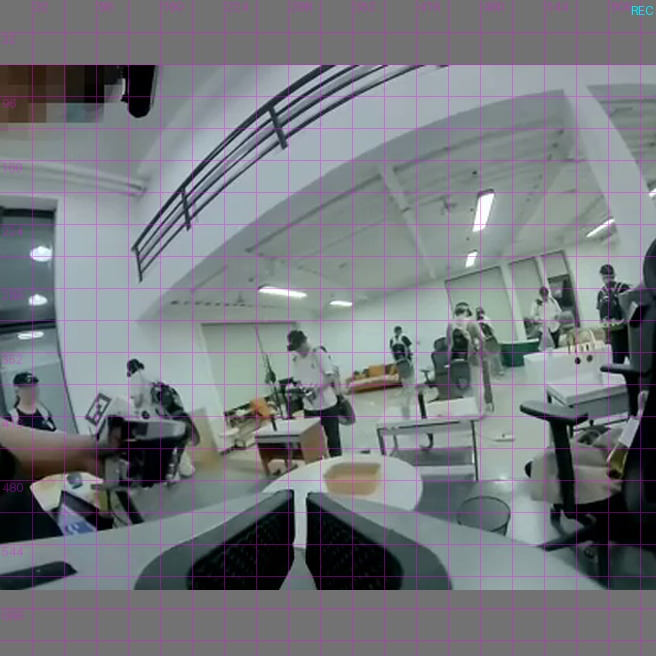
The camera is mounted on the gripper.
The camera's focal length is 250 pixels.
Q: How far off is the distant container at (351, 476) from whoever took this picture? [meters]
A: Close to 0.63m.
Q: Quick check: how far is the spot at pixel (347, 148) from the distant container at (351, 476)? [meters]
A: It comes to 2.07m.
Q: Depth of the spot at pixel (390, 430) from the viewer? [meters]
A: That's 1.69m.
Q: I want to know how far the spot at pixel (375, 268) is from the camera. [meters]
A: About 5.23m.
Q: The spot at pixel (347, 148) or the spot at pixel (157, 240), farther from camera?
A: The spot at pixel (157, 240) is further away.
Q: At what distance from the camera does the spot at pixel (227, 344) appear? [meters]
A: Roughly 4.95m.
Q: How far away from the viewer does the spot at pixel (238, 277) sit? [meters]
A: Around 3.86m.
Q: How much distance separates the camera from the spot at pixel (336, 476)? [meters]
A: 0.65m.
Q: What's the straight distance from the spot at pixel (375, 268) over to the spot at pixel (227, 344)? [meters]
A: Roughly 3.47m in a straight line.
